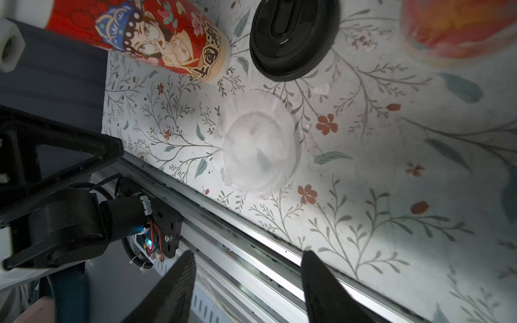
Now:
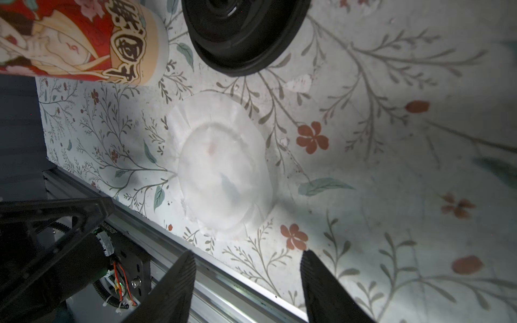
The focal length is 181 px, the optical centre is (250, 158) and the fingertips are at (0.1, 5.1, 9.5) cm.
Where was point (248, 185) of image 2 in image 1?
[277, 157]
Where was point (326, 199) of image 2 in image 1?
[333, 166]
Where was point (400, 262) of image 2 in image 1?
[379, 208]
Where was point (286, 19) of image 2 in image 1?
[317, 49]
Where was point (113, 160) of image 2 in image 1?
[165, 138]
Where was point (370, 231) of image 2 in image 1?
[361, 187]
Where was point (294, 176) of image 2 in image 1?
[312, 150]
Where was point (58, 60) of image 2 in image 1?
[174, 57]
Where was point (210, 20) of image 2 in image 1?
[269, 44]
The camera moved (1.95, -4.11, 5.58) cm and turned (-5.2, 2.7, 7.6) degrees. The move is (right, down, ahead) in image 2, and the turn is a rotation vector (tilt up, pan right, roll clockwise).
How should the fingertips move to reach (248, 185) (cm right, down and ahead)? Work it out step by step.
In image 1: (277, 157)
Lens distortion: small
Without the rotation = (277, 157) rotated by (5.2, -2.7, -7.6) degrees = (267, 138)
Parallax in y = 138 - 185 = -47 px
Pixels from centre = 138 - 158 = -20 px
Depth = (focal length * move down - pixels from centre * move ahead) / parallax = (181 * (-4.11) - (-20) * 5.58) / (-47) = (-743.91 - (-111.6)) / (-47) = -632.31 / (-47) = 13.5 cm
Right of the camera = (x - centre x) * depth / focal length = (248 - 250) * 13.5 / 181 = -0.1 cm
Down from the camera = (y - centre y) * depth / focal length = (185 - 158) * 13.5 / 181 = 2.0 cm
Offset = (right, down, depth) - fingertips = (-0.1, 2.0, 13.5) - (0.1, 5.1, 9.5) = (-0.2, -3.1, 4.0) cm
Would the fingertips close on that exact spot? no
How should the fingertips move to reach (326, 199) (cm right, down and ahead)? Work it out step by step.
In image 1: (333, 166)
Lens distortion: small
Without the rotation = (333, 166) rotated by (5.2, -2.7, -7.6) degrees = (322, 139)
Parallax in y = 139 - 199 = -60 px
Pixels from centre = 139 - 158 = -19 px
Depth = (focal length * move down - pixels from centre * move ahead) / parallax = (181 * (-4.11) - (-19) * 5.58) / (-60) = (-743.91 - (-106.02)) / (-60) = -637.89 / (-60) = 10.6 cm
Right of the camera ≈ 4.4 cm
Down from the camera ≈ 2.2 cm
Offset = (right, down, depth) - fingertips = (4.4, 2.2, 10.6) - (0.1, 5.1, 9.5) = (4.3, -2.9, 1.1) cm
Would the fingertips close on that exact spot? no
